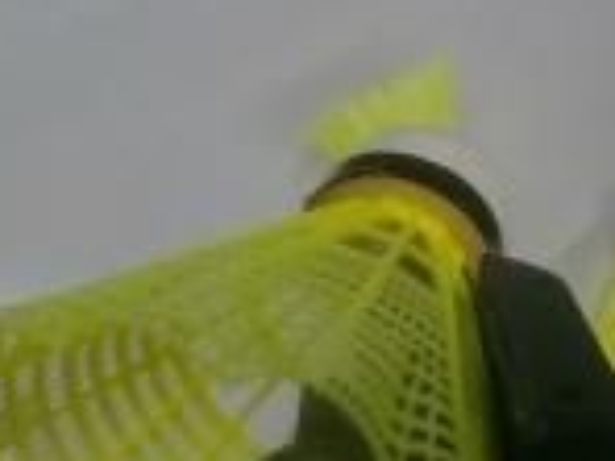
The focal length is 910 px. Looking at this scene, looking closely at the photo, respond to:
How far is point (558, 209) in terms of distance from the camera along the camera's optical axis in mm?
401

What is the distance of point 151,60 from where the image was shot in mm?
395

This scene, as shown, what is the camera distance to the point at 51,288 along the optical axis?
35.1 centimetres

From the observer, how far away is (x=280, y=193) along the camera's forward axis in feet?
1.250

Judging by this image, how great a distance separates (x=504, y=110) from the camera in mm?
417

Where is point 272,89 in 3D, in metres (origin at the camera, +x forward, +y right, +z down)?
(0.400, -0.015, -0.061)

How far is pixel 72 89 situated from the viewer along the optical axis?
38.3 centimetres

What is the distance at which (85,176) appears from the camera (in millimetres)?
370

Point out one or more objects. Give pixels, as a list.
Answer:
- yellow shuttlecock (214, 404)

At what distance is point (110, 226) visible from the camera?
1.194 feet

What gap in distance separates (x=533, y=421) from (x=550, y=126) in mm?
362

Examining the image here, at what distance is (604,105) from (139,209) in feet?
0.735

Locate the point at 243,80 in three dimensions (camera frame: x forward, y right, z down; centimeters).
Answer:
(39.9, -2.7, -6.4)
